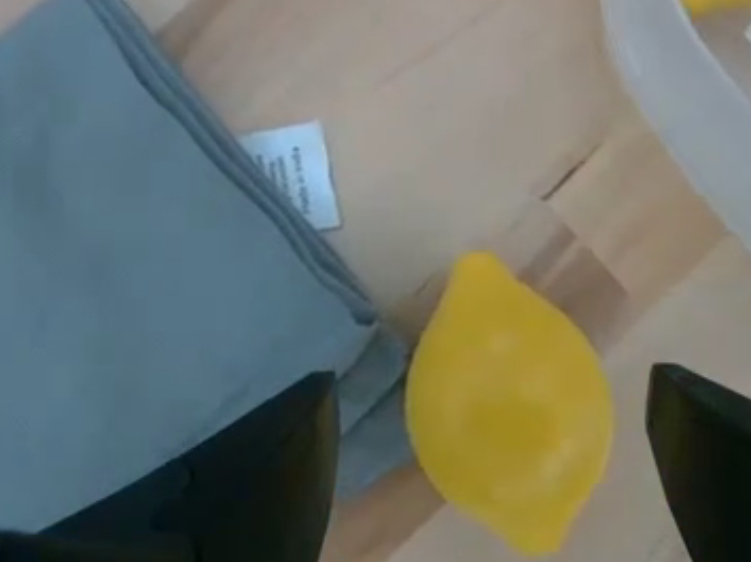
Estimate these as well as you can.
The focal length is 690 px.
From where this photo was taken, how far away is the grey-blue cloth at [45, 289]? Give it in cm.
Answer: 15.1
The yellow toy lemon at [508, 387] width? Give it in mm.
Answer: 45
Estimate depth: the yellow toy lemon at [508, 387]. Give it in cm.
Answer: 13.1
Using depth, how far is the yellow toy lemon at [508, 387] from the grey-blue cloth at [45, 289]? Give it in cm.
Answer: 10.3
